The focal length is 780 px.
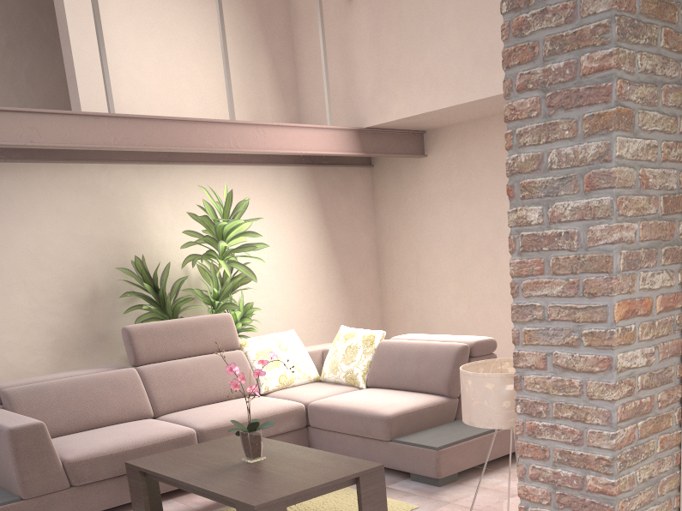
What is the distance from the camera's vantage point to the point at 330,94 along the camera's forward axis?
22.7ft

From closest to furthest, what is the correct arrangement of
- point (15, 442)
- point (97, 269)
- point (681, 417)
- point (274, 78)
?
point (681, 417), point (15, 442), point (97, 269), point (274, 78)

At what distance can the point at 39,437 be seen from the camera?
3914 millimetres

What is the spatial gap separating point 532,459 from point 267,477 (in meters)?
1.32

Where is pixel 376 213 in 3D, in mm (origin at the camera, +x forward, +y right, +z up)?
(7586, 334, 370)

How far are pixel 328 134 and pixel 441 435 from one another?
288 cm

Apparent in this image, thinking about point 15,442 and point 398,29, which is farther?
point 398,29

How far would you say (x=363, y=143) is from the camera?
662 centimetres

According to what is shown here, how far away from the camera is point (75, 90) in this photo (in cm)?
607

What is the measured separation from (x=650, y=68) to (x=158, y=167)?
447 centimetres

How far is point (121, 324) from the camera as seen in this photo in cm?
596

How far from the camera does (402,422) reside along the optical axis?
14.5ft

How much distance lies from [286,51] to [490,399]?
16.5 ft

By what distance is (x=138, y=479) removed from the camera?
12.5ft

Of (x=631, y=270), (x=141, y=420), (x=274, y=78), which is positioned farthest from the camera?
(x=274, y=78)

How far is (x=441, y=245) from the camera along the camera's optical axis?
6.96 m

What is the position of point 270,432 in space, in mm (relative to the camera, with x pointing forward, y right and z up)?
(4764, -445, -1082)

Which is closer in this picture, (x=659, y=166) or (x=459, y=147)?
(x=659, y=166)

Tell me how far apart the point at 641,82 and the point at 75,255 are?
4413 millimetres

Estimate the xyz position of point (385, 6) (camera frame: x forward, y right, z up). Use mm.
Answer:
(6344, 346, 1780)

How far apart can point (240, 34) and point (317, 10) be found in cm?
80

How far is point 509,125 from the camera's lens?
2586 mm

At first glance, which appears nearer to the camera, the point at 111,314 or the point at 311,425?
the point at 311,425
